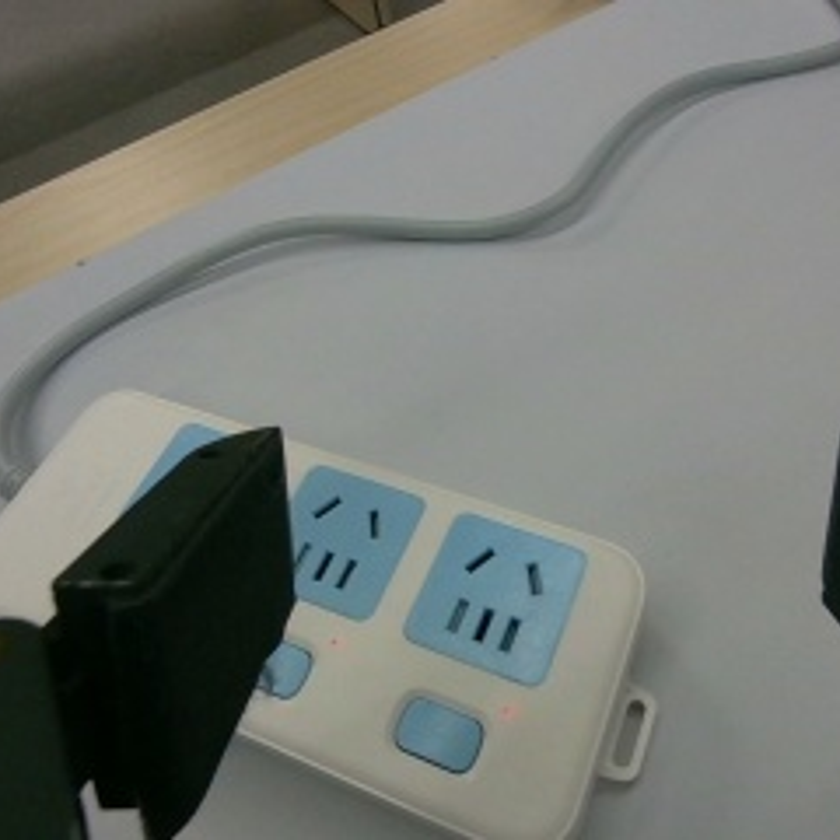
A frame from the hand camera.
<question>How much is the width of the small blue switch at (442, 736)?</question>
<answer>1.2 cm wide.</answer>
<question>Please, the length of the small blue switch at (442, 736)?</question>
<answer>About 1.7 cm, I think.</answer>
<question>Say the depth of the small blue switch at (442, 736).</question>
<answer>I'd estimate 16.0 cm.</answer>
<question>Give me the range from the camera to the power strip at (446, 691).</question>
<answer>It's roughly 16.5 cm from the lens.</answer>
